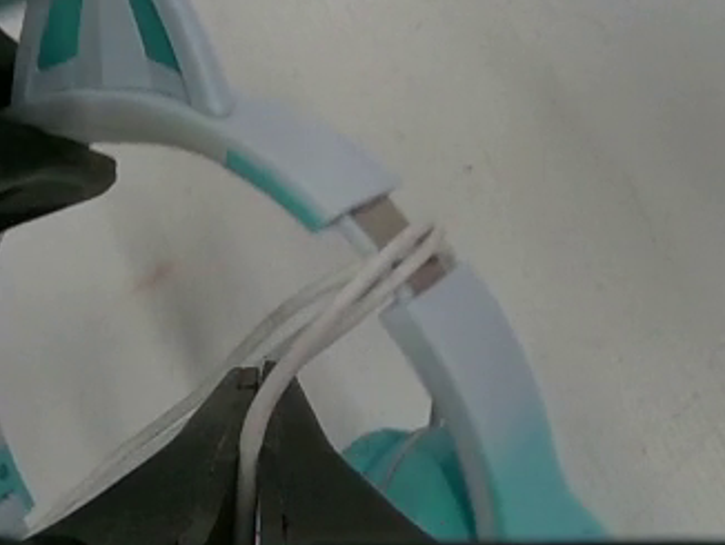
### Which is further into the scene, the headband @ (474, 343) or the spot at (465, 250)? Reply in plain English.
The spot at (465, 250) is deeper.

### Which is the more faraway one, the spot at (708, 279) or the spot at (234, 259)? Reply in plain English.
Looks like the spot at (234, 259).

### Checking: how far is the spot at (634, 483) from my camera right now? Reply in plain English.
It's about 298 mm away.

### How far into the scene is the spot at (477, 174), counting from the camera? Reply in plain English.
The spot at (477, 174) sits about 339 mm away.

### Report the depth value at the spot at (539, 105). Reply in plain English.
I'd say 337 mm.

### dist the spot at (234, 259) to the headband @ (474, 343)? Reply in plain English.
Approximately 219 mm.

